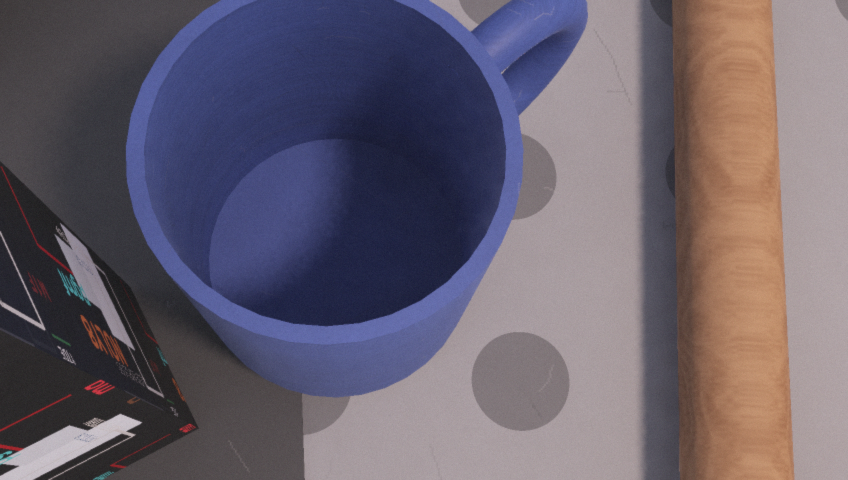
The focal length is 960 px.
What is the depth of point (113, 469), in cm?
21.7
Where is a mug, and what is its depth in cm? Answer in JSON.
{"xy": [338, 173], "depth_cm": 24.2}
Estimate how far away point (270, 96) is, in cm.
21.0
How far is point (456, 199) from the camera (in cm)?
23.0
